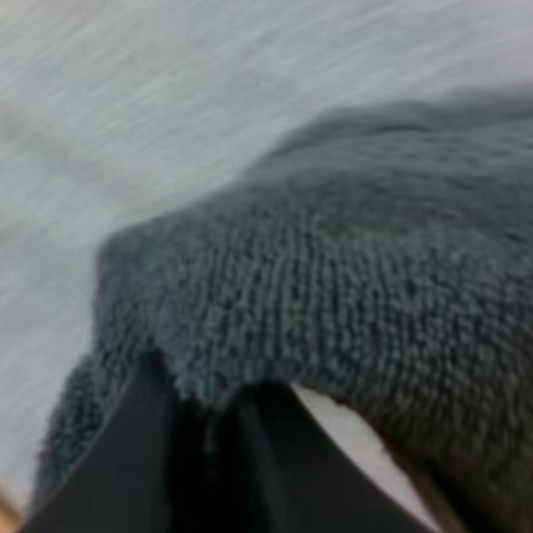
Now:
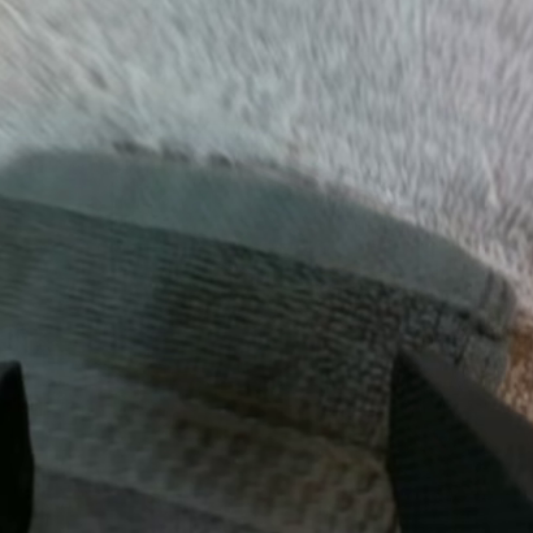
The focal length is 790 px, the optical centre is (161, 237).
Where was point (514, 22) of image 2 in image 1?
out of view
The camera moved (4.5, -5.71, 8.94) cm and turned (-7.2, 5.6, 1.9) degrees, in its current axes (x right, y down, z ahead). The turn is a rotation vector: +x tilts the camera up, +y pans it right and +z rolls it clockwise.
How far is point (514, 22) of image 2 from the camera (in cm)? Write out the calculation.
Match in image 1: out of view, so can't triangulate
Depth ≈ 14.4 cm
